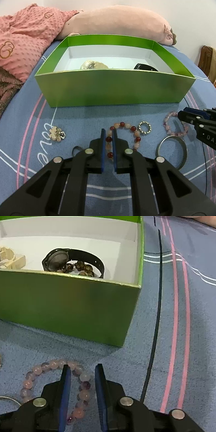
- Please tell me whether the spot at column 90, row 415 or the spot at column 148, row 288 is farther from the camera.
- The spot at column 148, row 288
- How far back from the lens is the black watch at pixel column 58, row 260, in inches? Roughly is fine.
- 7in
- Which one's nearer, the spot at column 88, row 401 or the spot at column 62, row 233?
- The spot at column 88, row 401
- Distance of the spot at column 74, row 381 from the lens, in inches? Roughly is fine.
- 5in
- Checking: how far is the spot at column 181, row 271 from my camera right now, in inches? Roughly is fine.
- 9in
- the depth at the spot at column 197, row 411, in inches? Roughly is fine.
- 5in
